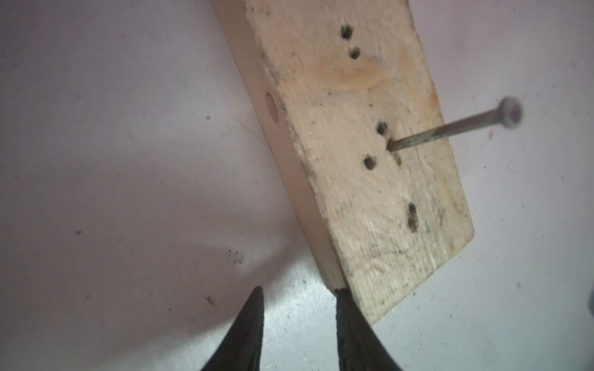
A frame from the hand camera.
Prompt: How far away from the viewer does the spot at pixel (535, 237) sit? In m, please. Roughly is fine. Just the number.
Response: 0.20

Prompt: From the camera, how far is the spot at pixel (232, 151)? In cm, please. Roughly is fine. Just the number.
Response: 11

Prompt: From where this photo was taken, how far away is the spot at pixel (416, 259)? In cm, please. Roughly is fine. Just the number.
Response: 10

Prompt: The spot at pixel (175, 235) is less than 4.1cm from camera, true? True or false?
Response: False

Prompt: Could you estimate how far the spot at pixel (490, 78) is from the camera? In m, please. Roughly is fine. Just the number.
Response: 0.18

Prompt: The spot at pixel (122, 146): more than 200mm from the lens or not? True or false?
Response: False

